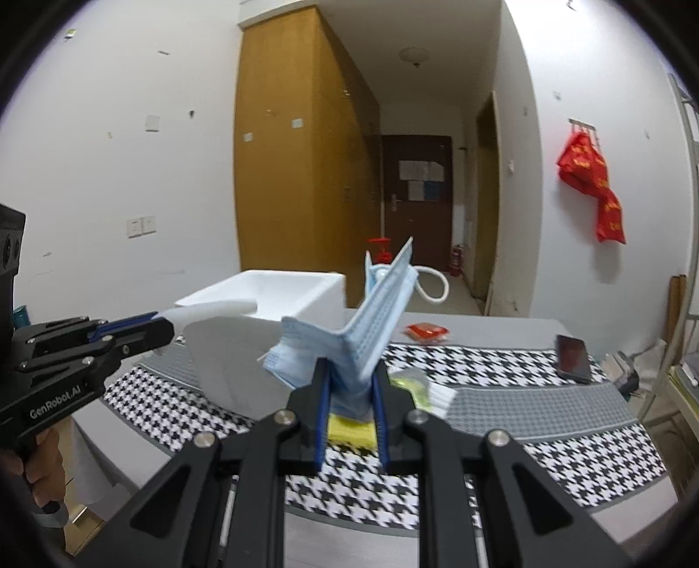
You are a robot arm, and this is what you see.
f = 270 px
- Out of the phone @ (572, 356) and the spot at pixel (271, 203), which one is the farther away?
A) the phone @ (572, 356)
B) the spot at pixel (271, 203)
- B) the spot at pixel (271, 203)
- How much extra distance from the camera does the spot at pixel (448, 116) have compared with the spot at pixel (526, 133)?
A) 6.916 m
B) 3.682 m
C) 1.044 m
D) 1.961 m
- D) 1.961 m
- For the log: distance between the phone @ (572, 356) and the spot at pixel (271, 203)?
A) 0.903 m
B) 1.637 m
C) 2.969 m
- B) 1.637 m
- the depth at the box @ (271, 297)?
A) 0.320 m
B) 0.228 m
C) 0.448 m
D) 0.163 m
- C) 0.448 m
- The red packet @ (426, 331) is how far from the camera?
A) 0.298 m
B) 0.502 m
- B) 0.502 m
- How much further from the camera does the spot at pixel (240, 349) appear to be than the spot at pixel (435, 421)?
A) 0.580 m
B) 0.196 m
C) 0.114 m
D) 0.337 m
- B) 0.196 m
